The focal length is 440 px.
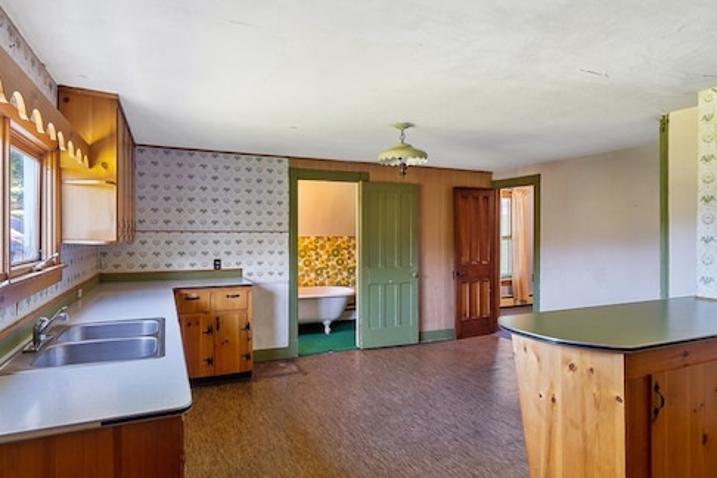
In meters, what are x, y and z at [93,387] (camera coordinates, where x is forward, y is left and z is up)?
(1.42, 0.87, -0.48)

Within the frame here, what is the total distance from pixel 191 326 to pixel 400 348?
2476 mm

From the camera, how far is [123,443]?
3.96 ft

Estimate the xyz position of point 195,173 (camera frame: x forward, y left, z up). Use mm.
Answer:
(4540, 1703, 686)

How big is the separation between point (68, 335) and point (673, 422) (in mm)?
2758

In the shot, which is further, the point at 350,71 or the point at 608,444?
the point at 350,71

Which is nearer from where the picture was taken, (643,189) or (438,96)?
(438,96)

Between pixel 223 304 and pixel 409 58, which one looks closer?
pixel 409 58

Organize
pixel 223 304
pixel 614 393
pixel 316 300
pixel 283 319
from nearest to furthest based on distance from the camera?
pixel 614 393, pixel 223 304, pixel 283 319, pixel 316 300

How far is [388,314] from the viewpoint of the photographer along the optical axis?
5320 millimetres

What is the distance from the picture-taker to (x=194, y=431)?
303cm

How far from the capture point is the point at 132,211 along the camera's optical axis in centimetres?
385

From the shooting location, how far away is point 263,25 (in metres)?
1.81

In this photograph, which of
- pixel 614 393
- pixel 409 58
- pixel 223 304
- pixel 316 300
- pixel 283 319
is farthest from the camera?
pixel 316 300

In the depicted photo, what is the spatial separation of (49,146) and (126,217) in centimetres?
96

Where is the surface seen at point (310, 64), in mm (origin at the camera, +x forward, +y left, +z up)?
(2225, 245, 891)

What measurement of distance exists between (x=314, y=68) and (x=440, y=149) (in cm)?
245

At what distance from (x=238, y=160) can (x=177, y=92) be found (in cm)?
206

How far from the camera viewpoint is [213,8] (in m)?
1.67

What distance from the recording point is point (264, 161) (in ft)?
15.8

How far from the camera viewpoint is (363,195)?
5168mm

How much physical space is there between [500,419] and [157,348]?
8.22 ft

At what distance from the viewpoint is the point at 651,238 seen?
417 cm
